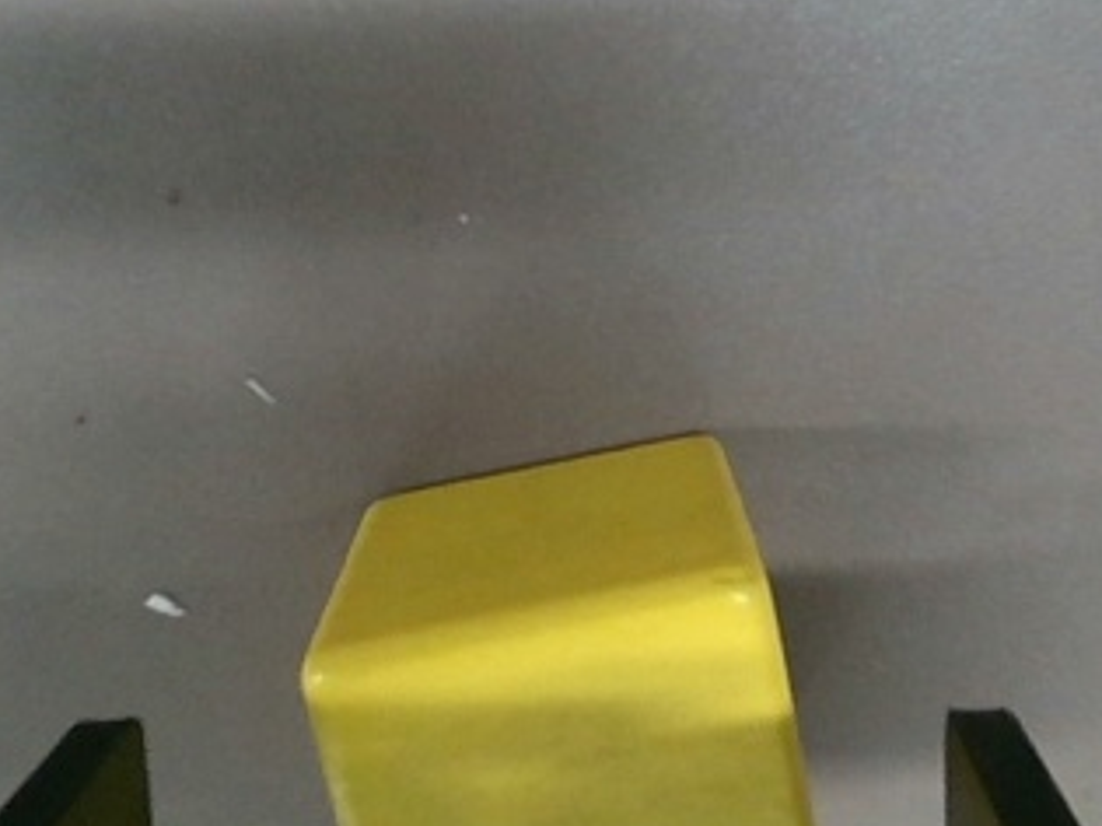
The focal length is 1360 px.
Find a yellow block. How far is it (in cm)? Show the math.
Position in the image: (561, 785)
Edge pixels: (330, 794), (792, 697)
Size in pixels = √((792 - 330)² + (794 - 697)²) = 472 px
True size ≈ 5.1 cm
Depth = focal length · true size / size in pixels = 1360 · 5.1 / 472 = 14.7 cm
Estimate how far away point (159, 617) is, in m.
0.18
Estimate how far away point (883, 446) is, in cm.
18.4
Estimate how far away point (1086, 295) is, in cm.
18.2
